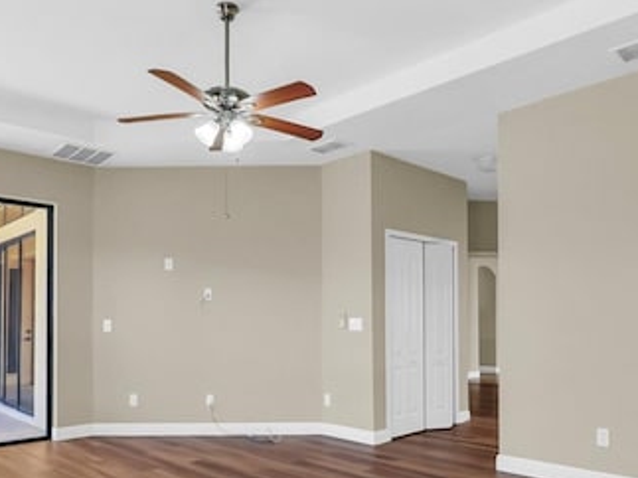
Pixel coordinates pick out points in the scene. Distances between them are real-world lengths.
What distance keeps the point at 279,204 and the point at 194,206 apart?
91 cm

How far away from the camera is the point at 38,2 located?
138 inches

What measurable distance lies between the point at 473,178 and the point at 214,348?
11.9 feet

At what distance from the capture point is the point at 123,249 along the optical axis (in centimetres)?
605

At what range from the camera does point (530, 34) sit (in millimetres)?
3704

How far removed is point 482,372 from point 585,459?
709cm

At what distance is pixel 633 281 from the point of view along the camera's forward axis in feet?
12.8

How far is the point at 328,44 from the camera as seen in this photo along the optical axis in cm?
404

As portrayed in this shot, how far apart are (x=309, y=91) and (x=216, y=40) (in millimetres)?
1155

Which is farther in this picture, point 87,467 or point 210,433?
point 210,433

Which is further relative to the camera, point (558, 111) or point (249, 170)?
point (249, 170)

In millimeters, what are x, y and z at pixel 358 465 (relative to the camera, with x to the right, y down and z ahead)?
(337, 1924, 4585)

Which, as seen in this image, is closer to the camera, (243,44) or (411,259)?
(243,44)

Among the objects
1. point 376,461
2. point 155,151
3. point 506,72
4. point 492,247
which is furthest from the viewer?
point 492,247

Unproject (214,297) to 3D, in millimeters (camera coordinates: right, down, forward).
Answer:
(-1114, 643, 6005)

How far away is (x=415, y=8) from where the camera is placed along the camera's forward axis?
3.60 metres

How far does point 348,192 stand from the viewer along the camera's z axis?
19.3 feet

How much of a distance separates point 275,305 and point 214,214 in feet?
3.86

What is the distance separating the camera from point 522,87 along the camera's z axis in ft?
13.9

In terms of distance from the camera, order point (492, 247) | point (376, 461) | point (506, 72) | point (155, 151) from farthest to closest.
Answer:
point (492, 247), point (155, 151), point (376, 461), point (506, 72)

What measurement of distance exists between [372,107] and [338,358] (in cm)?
253

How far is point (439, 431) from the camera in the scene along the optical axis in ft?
19.5

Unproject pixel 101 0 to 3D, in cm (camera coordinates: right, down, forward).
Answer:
(-126, -136, 349)
